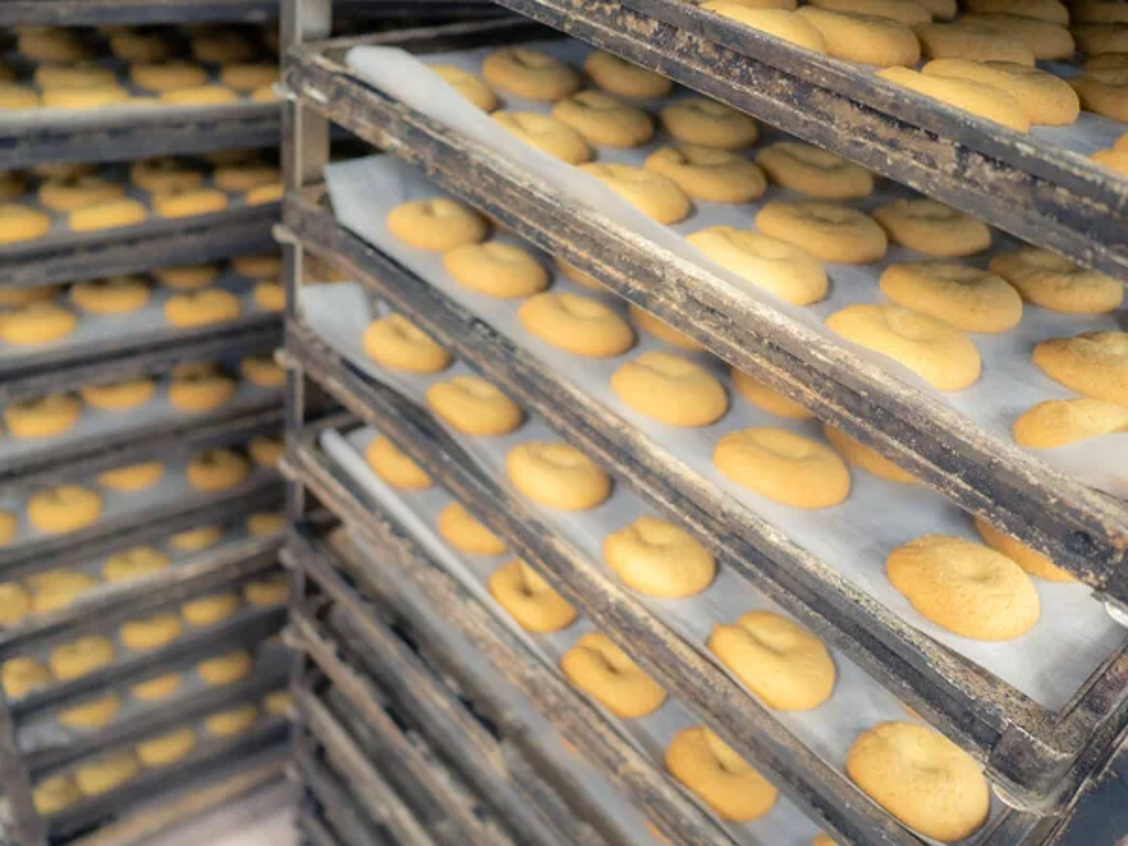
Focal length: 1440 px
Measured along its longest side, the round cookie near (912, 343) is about 8 centimetres.
